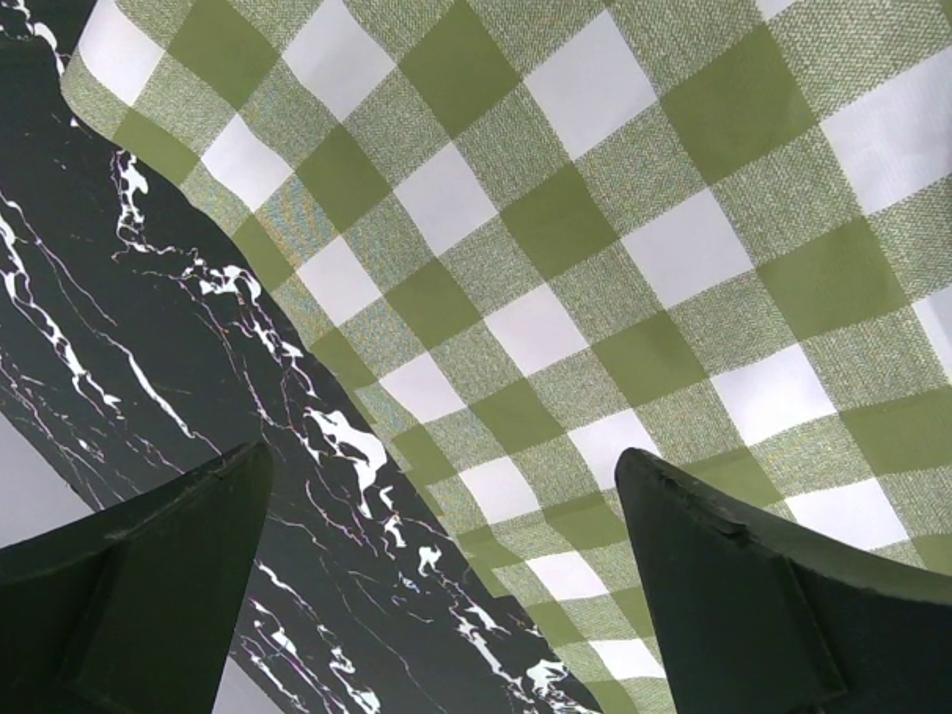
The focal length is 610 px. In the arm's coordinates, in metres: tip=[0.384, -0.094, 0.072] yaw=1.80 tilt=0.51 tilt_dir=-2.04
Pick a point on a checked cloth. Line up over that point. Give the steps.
Checked cloth: pixel (572, 231)
Going straight down, the gripper lands at: (519, 354)
Gap right in the picture ≈ 0.013 m
Gap up in the picture ≈ 0.043 m
Picture right, in the arm's axes = (cos(yaw), sin(yaw)) = (cos(1.80), sin(1.80)) = (-0.227, 0.974)
Picture up, in the arm's axes = (-sin(yaw), cos(yaw)) = (-0.974, -0.227)
Move = gap right · picture right + gap up · picture up = 0.013 · (-0.227, 0.974) + 0.043 · (-0.974, -0.227) = (-0.045, 0.003) m
New position = tip + move = (0.384, -0.094) + (-0.045, 0.003) = (0.339, -0.091) m
Distance to move = √((-0.045)² + 0.003²) = 0.045 m
Lined up to begin with (within 0.02 m)? 0.045 ≥ 0.02, so no
